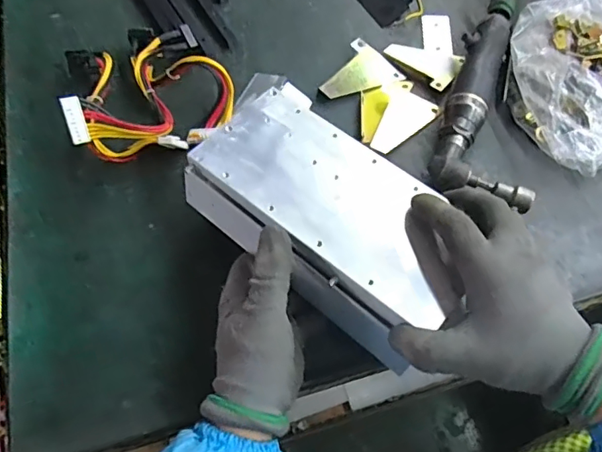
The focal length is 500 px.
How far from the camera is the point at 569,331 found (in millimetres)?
294

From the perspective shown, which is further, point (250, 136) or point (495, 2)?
point (495, 2)

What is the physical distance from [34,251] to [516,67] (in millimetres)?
481

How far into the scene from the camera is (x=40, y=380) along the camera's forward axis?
15.90 inches

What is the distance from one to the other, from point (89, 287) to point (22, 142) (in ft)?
0.59

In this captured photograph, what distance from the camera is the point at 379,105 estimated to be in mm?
509

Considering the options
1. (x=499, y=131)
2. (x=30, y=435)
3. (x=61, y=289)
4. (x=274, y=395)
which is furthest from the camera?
(x=499, y=131)

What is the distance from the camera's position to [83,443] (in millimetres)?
378

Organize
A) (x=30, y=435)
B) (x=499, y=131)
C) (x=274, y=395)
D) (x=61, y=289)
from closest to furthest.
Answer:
(x=274, y=395) → (x=30, y=435) → (x=61, y=289) → (x=499, y=131)

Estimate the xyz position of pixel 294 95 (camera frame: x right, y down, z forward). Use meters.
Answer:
(-0.006, -0.134, 0.515)

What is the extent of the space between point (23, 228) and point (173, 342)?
0.18 m

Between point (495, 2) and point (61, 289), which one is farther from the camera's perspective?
point (495, 2)

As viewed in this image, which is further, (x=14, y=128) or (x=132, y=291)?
(x=14, y=128)

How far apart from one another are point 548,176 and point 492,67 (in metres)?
0.12

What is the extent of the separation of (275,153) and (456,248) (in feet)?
0.52

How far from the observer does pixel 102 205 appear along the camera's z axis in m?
0.48

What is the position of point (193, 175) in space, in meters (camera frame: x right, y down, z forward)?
(-0.085, -0.040, 0.404)

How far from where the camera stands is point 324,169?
390mm

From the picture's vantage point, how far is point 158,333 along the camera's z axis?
421 millimetres

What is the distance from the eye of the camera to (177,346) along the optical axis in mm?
414

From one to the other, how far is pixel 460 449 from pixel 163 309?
875 mm

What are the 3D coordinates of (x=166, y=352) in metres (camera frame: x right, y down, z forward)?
(-0.108, 0.102, 0.413)

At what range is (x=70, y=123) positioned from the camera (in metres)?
0.46
